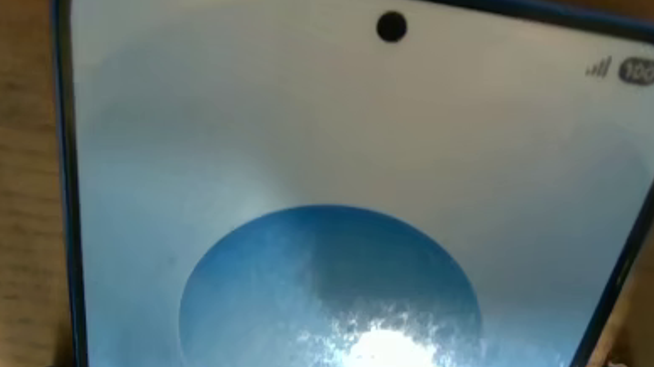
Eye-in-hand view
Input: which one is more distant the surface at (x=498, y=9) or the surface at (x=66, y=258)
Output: surface at (x=66, y=258)
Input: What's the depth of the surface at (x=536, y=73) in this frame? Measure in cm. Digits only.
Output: 6
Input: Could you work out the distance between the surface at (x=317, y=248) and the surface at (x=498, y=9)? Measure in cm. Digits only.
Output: 4
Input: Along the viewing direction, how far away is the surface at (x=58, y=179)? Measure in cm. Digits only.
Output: 8
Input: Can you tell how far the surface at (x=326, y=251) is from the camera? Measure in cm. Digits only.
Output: 7
